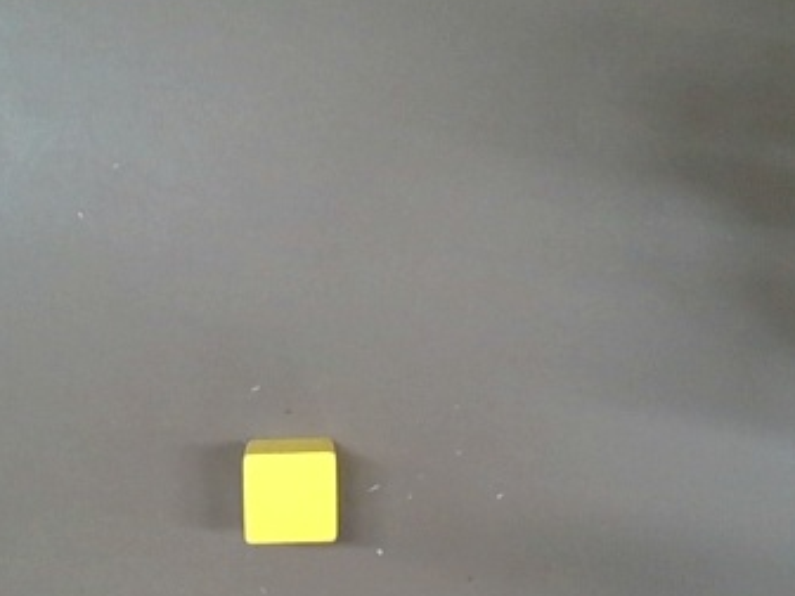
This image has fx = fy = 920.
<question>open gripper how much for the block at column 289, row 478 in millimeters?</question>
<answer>49 mm</answer>
